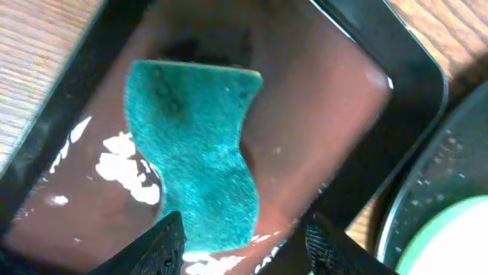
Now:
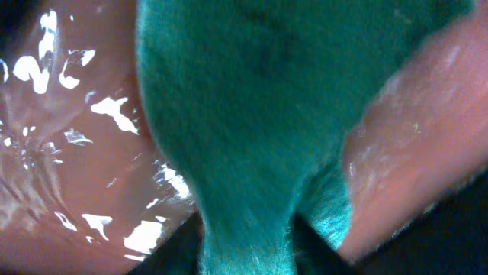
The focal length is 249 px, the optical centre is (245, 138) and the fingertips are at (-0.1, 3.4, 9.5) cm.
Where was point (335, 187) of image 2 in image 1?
[241, 193]
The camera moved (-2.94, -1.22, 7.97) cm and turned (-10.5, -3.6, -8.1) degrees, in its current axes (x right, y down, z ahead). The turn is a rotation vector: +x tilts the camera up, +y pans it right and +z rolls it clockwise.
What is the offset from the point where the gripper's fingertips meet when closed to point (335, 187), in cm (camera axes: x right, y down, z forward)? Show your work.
Match in image 1: (241, 193)
Lens distortion: small
Without the rotation = (241, 193) rotated by (10.5, 3.6, 8.1) degrees = (252, 147)
Parallax in x = 252 - 335 = -83 px
Pixels from centre = 252 - 245 = 7 px
Depth = (focal length * move right - pixels from centre * move ahead) / parallax = (249 * (-2.94) - 7 * 7.97) / (-83) = (-732.06 - 55.79) / (-83) = -787.85 / (-83) = 9.5 cm
Right of the camera = (x - centre x) * depth / focal length = (335 - 245) * 9.5 / 249 = 3.4 cm
Down from the camera = (y - centre y) * depth / focal length = (187 - 138) * 9.5 / 249 = 1.9 cm
Offset = (right, down, depth) - fingertips = (3.4, 1.9, 9.5) - (-0.1, 3.4, 9.5) = (3.5, -1.5, 0.0) cm
Between the fingers? maybe
